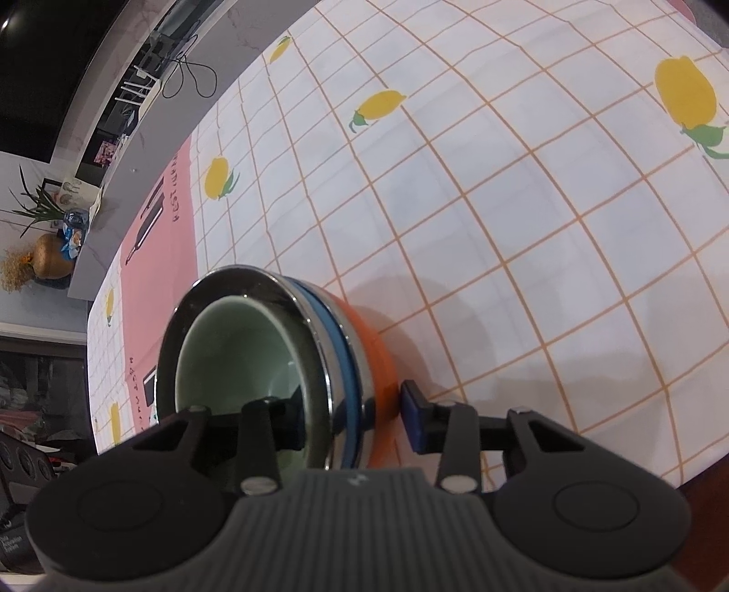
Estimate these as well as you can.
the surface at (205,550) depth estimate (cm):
4
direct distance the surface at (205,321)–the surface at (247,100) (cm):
34
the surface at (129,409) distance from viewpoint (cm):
46
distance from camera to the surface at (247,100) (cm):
35
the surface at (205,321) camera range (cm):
15
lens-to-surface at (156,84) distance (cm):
110
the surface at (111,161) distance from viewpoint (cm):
141
